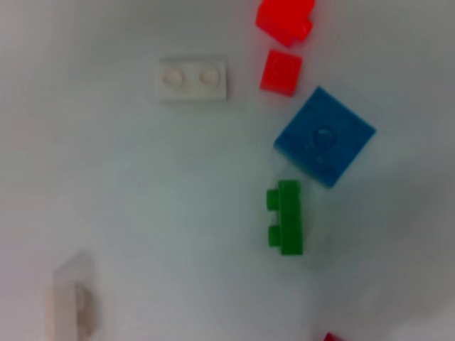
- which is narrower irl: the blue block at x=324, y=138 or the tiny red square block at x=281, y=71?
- The tiny red square block
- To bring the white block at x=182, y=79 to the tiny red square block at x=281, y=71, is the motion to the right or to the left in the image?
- Right
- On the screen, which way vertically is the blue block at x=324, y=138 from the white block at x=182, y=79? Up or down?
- Down
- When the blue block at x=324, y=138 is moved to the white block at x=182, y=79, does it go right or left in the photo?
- Left
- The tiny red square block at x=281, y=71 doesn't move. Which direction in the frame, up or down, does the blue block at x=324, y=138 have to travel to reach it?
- Up
